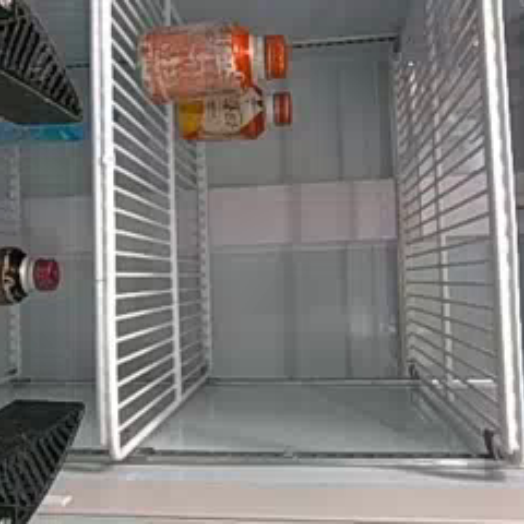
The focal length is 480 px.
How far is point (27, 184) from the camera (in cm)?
71.5
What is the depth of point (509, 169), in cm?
31.5
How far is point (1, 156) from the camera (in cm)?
69.7
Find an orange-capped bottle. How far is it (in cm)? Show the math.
Pixel: (223, 116)
Edges: (180, 118), (291, 110)
Size in pixels = √((291 − 180)² + (118 − 110)²) = 111 px
True size ≈ 12.6 cm
Distance from the camera = focal length × true size / size in pixels = 480 × 12.6 / 111 = 54.5 cm
